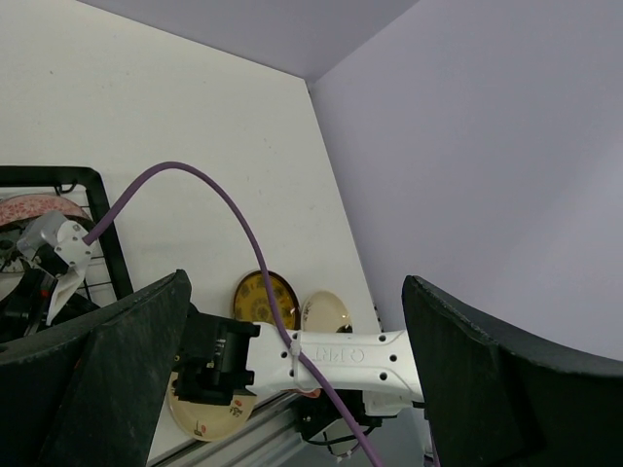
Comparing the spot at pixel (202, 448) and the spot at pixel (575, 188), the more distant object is the spot at pixel (575, 188).
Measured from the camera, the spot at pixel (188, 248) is twenty-four inches away.
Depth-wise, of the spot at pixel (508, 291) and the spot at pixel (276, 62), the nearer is the spot at pixel (508, 291).
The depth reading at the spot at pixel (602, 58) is twenty-five inches.
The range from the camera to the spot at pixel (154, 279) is twenty-two inches.
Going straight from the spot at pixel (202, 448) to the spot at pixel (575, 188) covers thirty inches.
